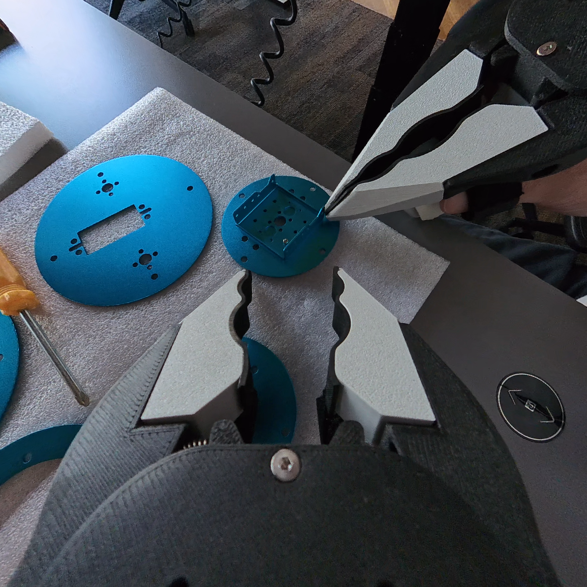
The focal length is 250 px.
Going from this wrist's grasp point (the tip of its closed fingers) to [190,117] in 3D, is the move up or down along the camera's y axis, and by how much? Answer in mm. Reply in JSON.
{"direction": "up", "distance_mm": 132}

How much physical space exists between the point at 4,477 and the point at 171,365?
134 mm

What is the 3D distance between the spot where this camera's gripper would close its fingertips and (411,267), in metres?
0.078

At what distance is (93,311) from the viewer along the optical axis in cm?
15.3

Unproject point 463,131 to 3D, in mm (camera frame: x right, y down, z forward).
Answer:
(82, -78, 118)

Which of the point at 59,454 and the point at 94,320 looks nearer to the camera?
the point at 59,454

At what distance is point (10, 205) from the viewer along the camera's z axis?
0.586 feet

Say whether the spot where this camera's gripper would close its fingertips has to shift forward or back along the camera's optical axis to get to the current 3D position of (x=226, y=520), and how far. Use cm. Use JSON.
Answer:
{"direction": "back", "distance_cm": 11.0}

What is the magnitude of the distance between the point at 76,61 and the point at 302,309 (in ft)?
1.070

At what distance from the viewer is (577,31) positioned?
100 mm

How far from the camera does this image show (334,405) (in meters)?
0.075

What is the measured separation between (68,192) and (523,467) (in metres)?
0.331

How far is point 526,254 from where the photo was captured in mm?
300

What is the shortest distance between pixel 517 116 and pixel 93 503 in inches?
7.55

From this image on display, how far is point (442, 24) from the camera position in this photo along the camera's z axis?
4.368 ft

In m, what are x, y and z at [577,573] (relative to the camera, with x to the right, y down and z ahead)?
(0.130, 0.128, 0.113)

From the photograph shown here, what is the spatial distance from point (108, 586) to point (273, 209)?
6.64 inches

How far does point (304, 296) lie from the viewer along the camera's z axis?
6.10 inches

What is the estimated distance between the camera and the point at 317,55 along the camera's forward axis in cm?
131.1

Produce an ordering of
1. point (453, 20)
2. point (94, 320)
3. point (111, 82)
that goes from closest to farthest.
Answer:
1. point (94, 320)
2. point (111, 82)
3. point (453, 20)

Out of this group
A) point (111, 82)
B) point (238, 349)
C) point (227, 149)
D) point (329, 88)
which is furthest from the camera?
point (329, 88)

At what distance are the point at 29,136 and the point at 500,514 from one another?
1.075 ft

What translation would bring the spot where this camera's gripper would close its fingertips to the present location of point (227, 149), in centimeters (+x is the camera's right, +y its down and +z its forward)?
(-5.1, -9.9, 4.2)

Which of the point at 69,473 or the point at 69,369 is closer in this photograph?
the point at 69,473

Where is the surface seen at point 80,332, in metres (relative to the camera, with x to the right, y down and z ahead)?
(-0.128, 0.024, 0.149)

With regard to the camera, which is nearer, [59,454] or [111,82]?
[59,454]

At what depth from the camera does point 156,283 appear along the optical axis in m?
0.157
